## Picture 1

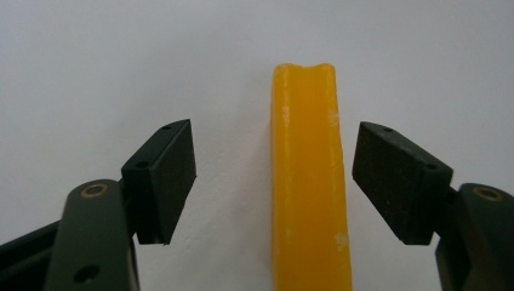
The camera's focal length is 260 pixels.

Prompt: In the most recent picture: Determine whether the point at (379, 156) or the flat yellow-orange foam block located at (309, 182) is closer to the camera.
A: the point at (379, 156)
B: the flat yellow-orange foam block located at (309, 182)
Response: A

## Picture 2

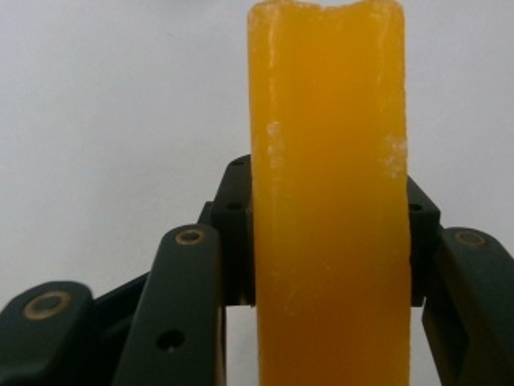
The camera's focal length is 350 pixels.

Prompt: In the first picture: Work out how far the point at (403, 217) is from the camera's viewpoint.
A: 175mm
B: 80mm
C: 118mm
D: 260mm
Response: B

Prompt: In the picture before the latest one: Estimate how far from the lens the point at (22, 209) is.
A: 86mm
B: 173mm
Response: B

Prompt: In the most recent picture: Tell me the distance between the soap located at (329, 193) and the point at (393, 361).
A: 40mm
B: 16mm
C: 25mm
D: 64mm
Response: A

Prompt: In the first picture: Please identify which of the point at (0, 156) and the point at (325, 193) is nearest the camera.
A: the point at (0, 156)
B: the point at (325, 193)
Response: B

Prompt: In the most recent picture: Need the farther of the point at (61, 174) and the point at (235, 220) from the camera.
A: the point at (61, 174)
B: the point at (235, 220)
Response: A

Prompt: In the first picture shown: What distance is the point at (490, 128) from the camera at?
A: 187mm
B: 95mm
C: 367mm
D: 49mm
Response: A

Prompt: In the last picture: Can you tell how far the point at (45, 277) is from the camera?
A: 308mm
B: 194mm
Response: B

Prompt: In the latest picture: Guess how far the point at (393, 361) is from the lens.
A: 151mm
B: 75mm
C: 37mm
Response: B

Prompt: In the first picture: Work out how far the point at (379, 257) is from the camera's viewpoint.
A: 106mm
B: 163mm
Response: B

